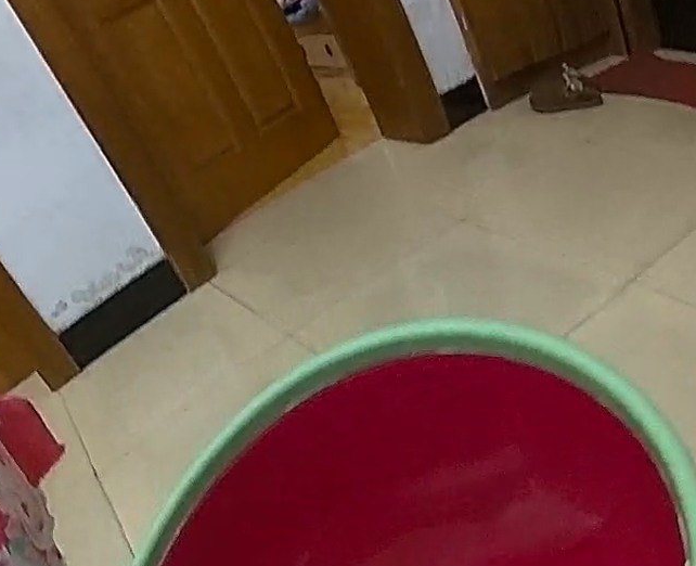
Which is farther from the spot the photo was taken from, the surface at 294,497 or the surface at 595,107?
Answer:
surface at 595,107
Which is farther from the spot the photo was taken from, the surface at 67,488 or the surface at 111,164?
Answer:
surface at 111,164
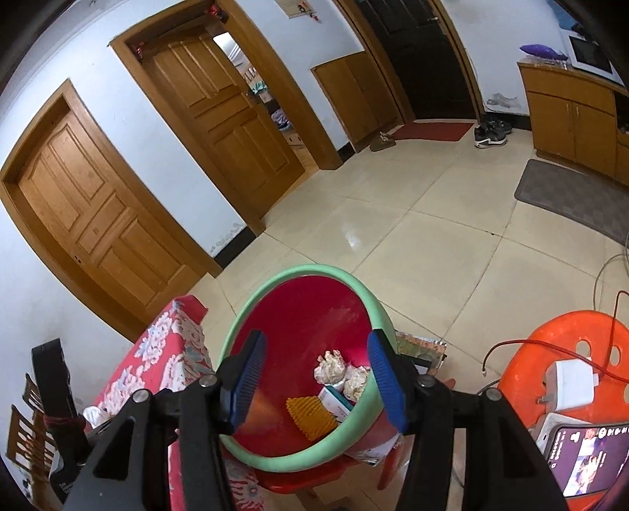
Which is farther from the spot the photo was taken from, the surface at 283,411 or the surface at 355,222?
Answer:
surface at 355,222
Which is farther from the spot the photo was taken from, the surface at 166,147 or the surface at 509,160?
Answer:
surface at 166,147
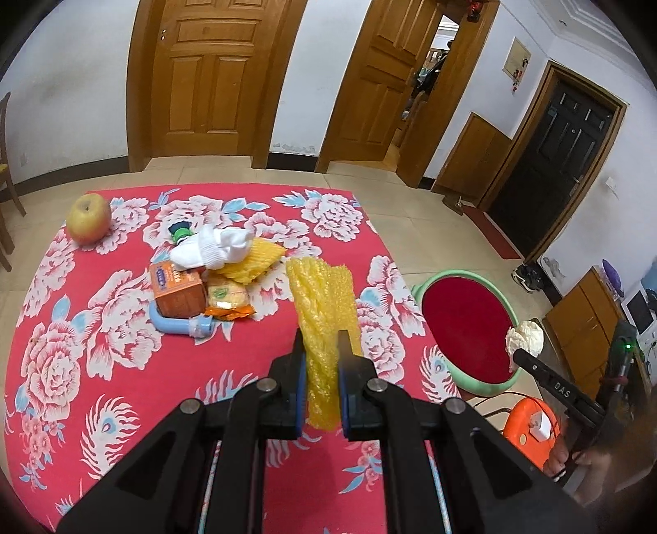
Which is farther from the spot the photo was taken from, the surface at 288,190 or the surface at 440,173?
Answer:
surface at 440,173
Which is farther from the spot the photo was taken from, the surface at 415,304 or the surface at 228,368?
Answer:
surface at 415,304
